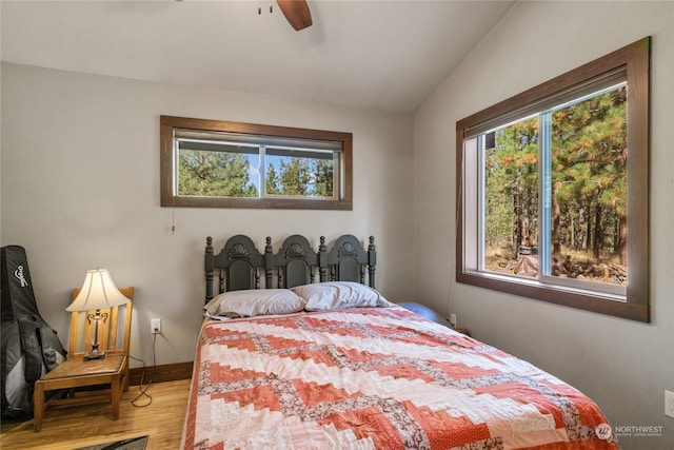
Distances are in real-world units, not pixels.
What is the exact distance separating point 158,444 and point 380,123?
3.16 meters

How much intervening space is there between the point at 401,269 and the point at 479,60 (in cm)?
205

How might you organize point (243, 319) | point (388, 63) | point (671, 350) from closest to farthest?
point (671, 350) → point (243, 319) → point (388, 63)

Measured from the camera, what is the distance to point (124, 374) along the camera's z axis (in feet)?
8.08

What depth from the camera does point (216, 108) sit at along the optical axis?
291 centimetres

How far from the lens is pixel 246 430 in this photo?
1031 millimetres

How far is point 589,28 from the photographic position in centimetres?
191

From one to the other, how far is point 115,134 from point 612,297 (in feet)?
11.8

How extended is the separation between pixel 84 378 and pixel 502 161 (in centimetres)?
337

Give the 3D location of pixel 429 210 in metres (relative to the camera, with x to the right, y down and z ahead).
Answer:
(0.94, -0.15, 3.34)

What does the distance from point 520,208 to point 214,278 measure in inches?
101

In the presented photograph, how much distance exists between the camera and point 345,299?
2713mm

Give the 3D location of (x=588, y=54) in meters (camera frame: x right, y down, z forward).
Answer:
(1.47, -1.00, 1.92)

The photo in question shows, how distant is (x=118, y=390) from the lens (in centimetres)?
215

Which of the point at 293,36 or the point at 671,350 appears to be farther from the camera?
the point at 293,36

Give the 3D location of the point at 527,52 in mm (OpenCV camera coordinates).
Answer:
(1331, -1209, 2303)

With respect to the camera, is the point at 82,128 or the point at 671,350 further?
the point at 82,128

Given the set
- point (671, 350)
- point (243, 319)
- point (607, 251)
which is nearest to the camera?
point (671, 350)

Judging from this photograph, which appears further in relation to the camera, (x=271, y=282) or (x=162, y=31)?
(x=271, y=282)

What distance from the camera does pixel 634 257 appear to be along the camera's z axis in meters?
1.69

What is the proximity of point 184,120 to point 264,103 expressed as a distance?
714 millimetres

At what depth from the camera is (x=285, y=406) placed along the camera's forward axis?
3.89 feet

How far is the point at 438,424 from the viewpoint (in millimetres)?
1066
